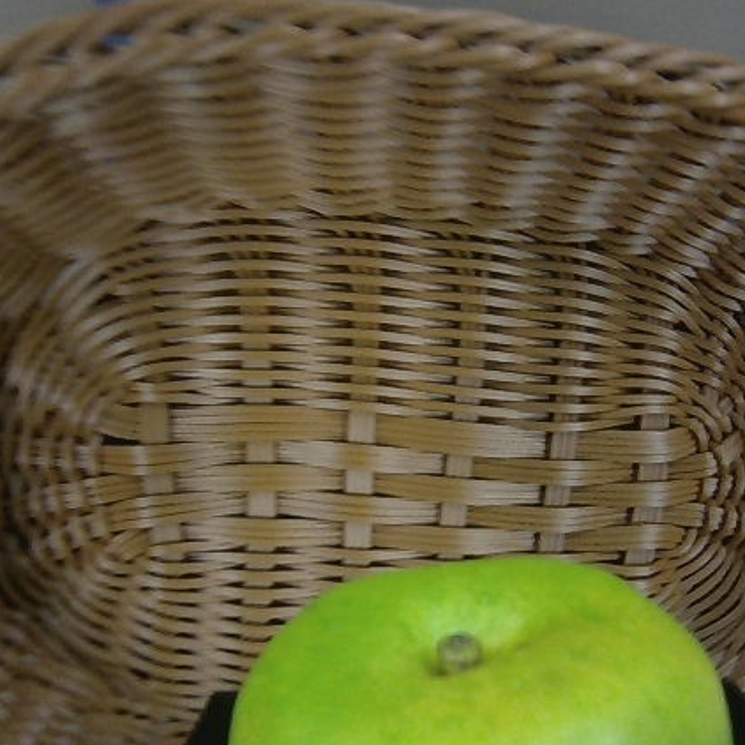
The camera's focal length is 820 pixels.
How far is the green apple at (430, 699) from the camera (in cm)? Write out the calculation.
Real span ≈ 8.5 cm
Edges: (239, 699), (722, 699)
Apparent span = 722 − 239 = 483 px
Depth = focal length × real span / apparent span = 820 × 8.5 / 483 = 14.4 cm
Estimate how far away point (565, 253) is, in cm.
26.7
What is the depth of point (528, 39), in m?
0.20
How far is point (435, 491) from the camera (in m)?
0.26
